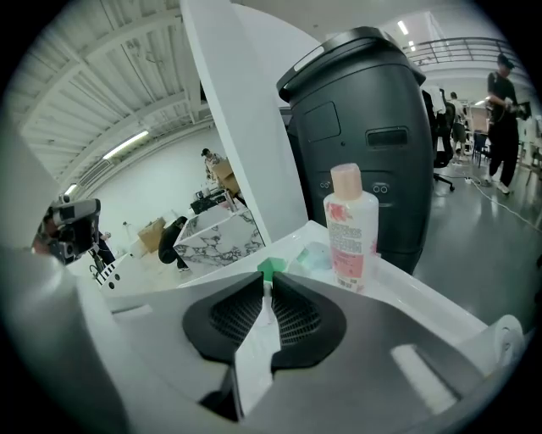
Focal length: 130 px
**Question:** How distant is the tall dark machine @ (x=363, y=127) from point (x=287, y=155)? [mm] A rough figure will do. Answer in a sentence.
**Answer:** The distance from point (x=287, y=155) to the tall dark machine @ (x=363, y=127) is 315 mm.

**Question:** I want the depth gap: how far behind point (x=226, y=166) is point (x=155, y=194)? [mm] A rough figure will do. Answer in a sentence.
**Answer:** Compared with point (x=226, y=166), point (x=155, y=194) is farther from the lens by 1431 mm.

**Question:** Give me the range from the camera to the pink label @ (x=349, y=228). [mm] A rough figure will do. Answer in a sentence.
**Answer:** The pink label @ (x=349, y=228) appears at a camera distance of 130 mm.

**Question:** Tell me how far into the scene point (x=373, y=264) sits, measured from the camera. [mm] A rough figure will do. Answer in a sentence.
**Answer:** From the viewpoint of this photo, point (x=373, y=264) is 143 mm away.

